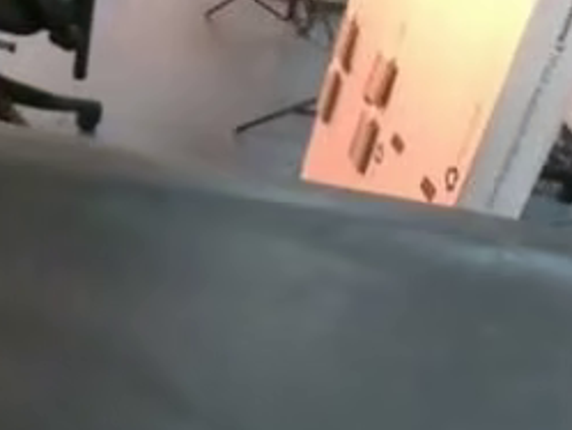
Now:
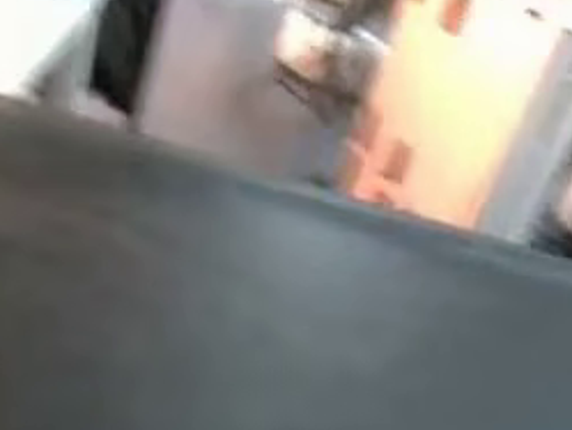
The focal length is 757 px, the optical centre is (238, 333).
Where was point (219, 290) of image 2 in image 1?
[72, 417]
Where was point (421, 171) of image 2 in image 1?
[409, 91]
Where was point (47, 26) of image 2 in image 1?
out of view
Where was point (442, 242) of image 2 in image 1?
[450, 243]
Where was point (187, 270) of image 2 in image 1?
[18, 380]
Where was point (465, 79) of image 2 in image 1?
out of view
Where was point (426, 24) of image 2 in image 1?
out of view
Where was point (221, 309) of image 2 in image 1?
out of view
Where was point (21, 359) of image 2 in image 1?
out of view
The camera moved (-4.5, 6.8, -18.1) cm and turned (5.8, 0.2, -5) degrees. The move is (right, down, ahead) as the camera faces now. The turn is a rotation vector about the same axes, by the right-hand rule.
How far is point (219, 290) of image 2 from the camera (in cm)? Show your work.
In image 1: (72, 417)
Lens distortion: small
Without the rotation = (72, 417) rotated by (-5.8, -0.2, 5) degrees = (56, 480)
Disparity in y = 480 − 290 = 190 px
Pixels from centre = 480 − 333 = 147 px
Depth = (focal length × move down − pixels from centre × move ahead) ÷ disparity = (757 × 6.8 − 147 × (-18.1)) ÷ 190 = (5147.6 − (-2660.7)) ÷ 190 = 7808.3 ÷ 190 = 41.1 cm
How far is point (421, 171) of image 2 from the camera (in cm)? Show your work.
In image 1: (409, 91)
Lens distortion: small
Without the rotation = (409, 91) rotated by (-5.8, -0.2, 5) degrees = (419, 188)
Disparity in y = 188 − 171 = 17 px
Pixels from centre = 188 − 333 = -145 px
Depth = (focal length × move down − pixels from centre × move ahead) ÷ disparity = (757 × 6.8 − (-145) × (-18.1)) ÷ 17 = (5147.6 − 2624.5) ÷ 17 = 2523.1 ÷ 17 = 148.4 cm
